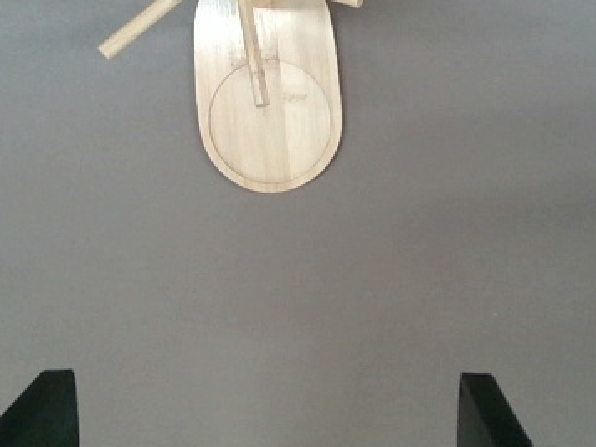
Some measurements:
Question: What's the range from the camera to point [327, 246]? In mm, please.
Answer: 658 mm

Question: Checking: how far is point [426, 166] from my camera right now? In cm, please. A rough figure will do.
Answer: 63 cm

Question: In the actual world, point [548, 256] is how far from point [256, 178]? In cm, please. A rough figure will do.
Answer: 30 cm

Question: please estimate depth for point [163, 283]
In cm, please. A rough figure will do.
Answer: 67 cm

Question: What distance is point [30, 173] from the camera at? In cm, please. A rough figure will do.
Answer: 65 cm

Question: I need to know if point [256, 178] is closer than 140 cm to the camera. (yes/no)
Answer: yes

